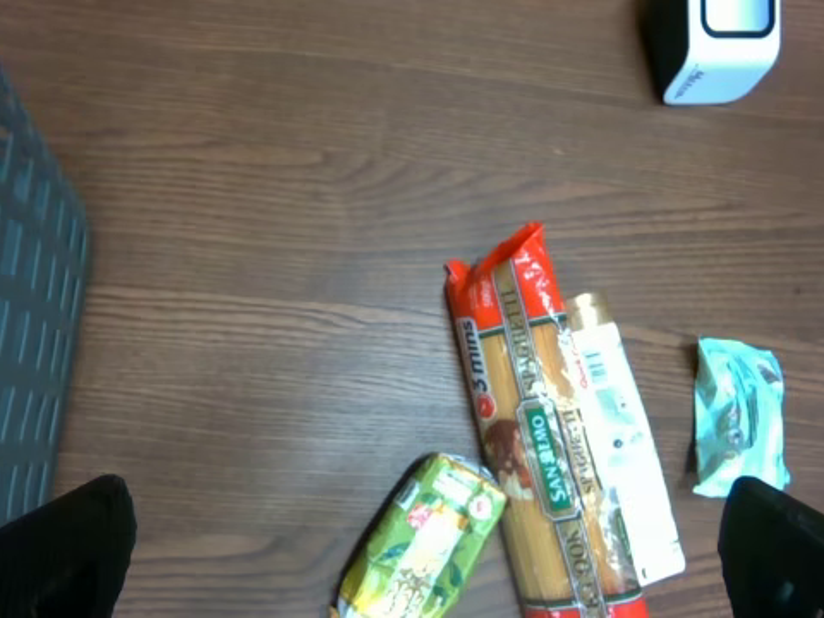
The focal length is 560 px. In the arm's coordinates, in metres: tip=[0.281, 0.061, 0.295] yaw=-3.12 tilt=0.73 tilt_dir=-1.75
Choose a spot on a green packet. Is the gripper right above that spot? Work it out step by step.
Green packet: pixel (405, 577)
Going straight down, the gripper lands at: (334, 469)
Gap right in the image: about 0.047 m
Gap up in the image: about -0.065 m
Image right, in the arm's axes = (cos(yaw), sin(yaw)) = (cos(-3.12), sin(-3.12)) = (-1.000, -0.022)
Image up, in the arm's axes = (-sin(yaw), cos(yaw)) = (0.022, -1.000)
Move = gap right * image right + gap up * image up = 0.047 * (-1.000, -0.022) + (-0.065) * (0.022, -1.000) = (-0.048, 0.064) m
Target = tip + move = (0.281, 0.061) + (-0.048, 0.064) = (0.233, 0.125) m
Length of the move = sqrt((-0.048)^2 + 0.064^2) = 0.080 m
Lined up (within 0.02 m)? 0.080 >= 0.02, so no
